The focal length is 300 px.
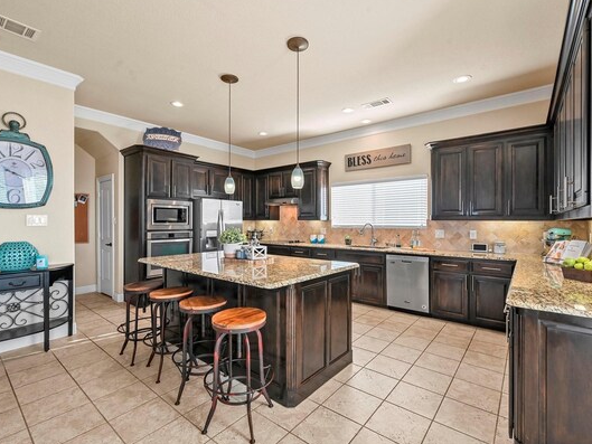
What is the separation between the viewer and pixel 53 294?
3702 mm

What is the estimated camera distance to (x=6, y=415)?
7.20 feet

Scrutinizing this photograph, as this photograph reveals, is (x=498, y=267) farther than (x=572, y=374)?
Yes

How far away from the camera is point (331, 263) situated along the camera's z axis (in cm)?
287

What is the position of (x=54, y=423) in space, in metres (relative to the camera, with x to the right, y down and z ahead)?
(-1.65, 1.38, 2.09)

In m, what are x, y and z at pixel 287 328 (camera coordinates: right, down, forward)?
(-0.06, 0.79, 2.22)

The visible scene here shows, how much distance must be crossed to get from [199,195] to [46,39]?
3.16 metres

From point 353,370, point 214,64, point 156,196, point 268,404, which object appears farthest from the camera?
point 156,196

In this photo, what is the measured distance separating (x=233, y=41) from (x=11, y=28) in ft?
6.37

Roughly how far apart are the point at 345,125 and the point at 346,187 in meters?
1.14

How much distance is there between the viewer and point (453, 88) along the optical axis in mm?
3806

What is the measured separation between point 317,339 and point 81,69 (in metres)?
3.88

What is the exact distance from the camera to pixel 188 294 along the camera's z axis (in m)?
2.84

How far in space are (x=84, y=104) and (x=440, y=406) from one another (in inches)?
224

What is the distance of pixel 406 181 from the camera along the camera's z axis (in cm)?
496

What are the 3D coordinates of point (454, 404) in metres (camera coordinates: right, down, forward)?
(1.22, 1.39, 2.22)

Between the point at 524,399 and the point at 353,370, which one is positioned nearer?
the point at 524,399

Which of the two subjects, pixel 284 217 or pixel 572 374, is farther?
pixel 284 217

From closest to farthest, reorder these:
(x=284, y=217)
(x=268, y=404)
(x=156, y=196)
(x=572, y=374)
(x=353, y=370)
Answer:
1. (x=572, y=374)
2. (x=268, y=404)
3. (x=353, y=370)
4. (x=156, y=196)
5. (x=284, y=217)

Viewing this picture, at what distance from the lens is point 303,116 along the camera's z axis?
4.93 meters

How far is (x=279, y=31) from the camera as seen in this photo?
270cm

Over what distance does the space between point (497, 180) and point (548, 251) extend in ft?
3.46

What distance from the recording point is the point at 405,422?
2035 mm
